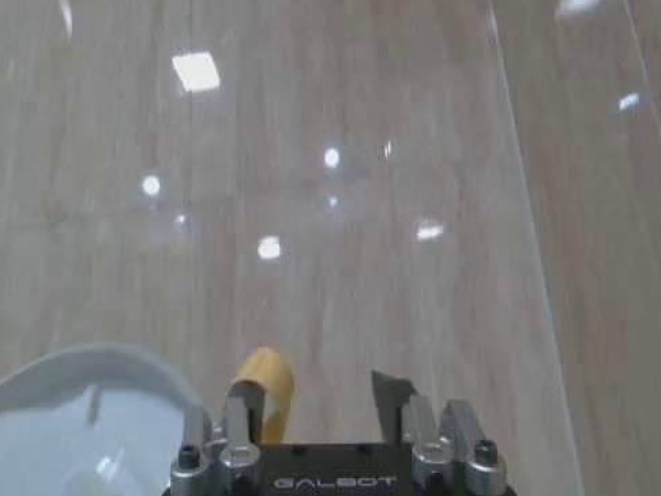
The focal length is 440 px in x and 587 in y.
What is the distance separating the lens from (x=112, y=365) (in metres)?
0.325

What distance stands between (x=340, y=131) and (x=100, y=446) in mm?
489

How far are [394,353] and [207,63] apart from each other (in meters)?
0.458

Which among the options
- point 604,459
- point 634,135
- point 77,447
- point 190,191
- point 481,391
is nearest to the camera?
point 77,447

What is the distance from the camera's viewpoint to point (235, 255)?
62.7 cm

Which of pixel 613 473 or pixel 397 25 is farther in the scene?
pixel 397 25

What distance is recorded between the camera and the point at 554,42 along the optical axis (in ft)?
1.789

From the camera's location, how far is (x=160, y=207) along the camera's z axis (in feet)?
2.150

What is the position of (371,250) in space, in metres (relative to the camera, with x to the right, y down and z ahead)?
(0.054, 0.002, 0.616)

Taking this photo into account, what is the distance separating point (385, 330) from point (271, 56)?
1.235 ft

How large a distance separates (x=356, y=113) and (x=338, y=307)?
0.227 metres

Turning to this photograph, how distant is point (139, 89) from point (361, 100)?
1.201 feet

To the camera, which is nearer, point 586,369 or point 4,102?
point 586,369

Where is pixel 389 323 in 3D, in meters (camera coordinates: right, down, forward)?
(0.075, 0.075, 0.591)

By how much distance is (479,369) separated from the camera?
571 mm

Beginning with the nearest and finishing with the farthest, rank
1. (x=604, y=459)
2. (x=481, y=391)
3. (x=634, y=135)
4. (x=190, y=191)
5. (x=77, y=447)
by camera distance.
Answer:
(x=77, y=447) < (x=634, y=135) < (x=604, y=459) < (x=481, y=391) < (x=190, y=191)

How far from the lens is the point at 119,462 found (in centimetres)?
25.6

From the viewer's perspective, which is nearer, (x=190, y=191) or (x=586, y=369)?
(x=586, y=369)

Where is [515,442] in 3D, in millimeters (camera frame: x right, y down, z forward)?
(226, 179, 549)

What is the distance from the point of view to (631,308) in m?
0.432

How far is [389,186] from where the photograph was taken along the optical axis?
640 millimetres

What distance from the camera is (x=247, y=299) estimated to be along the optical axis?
1.998 feet

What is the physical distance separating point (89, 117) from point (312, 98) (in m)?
0.372
